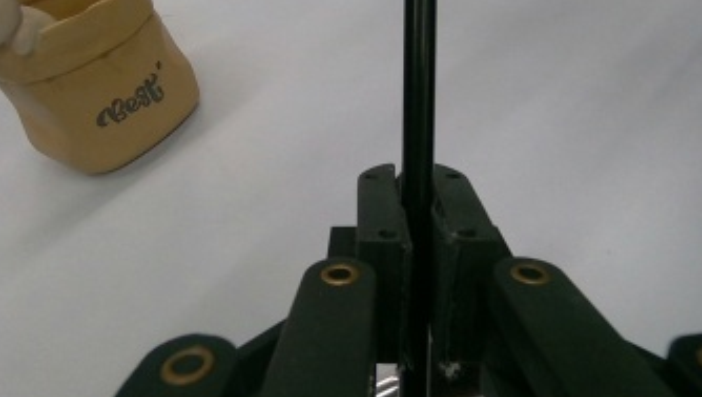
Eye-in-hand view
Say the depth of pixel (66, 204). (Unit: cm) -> The camera is 22.4 cm from pixel (66, 204).
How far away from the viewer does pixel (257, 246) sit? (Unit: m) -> About 0.197 m.
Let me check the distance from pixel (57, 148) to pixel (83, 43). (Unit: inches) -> ~2.3 in
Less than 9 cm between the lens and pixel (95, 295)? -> No
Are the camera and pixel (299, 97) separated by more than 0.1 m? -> Yes
